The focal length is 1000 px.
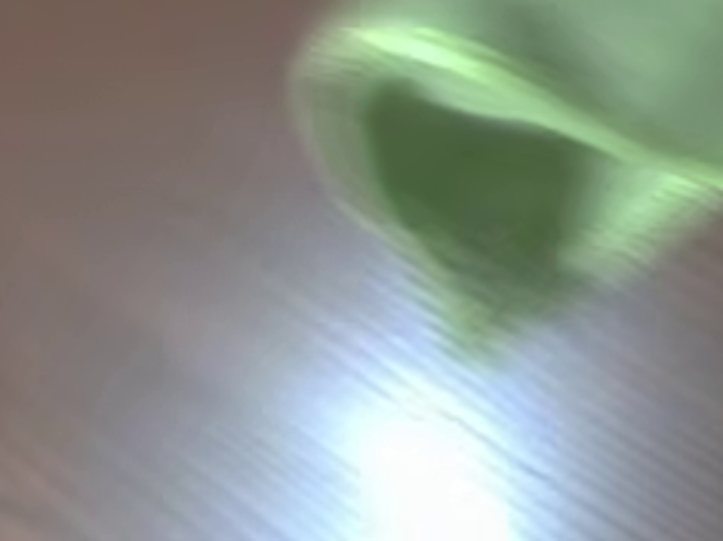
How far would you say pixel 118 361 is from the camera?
0.284 meters

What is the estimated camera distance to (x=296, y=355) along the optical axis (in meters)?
0.257

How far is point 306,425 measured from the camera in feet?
0.846

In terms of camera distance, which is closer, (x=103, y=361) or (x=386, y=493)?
(x=386, y=493)

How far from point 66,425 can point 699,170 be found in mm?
189

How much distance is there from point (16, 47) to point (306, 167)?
90mm

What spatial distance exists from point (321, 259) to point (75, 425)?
9.4 centimetres

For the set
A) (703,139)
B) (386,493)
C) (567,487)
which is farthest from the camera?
(386,493)

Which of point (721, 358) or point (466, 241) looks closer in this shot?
point (721, 358)

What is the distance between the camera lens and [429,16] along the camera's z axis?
0.230 metres

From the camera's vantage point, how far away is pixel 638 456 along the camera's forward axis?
216 mm

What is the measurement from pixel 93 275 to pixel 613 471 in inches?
5.85

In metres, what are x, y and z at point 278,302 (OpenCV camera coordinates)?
(-0.020, 0.009, 0.258)

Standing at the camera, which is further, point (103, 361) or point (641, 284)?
point (103, 361)

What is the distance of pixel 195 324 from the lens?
0.887 ft

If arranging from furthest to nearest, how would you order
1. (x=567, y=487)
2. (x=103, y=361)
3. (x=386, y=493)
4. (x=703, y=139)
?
(x=103, y=361)
(x=386, y=493)
(x=567, y=487)
(x=703, y=139)

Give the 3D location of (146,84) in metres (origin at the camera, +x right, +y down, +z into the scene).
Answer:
(-0.052, -0.045, 0.269)

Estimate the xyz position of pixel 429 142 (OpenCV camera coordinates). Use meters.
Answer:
(0.016, -0.029, 0.234)

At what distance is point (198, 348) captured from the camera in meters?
0.271

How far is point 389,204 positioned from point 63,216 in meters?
0.097

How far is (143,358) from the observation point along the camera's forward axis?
28.0cm

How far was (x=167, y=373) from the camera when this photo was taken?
27.7 cm

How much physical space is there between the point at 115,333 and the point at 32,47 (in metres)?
0.076
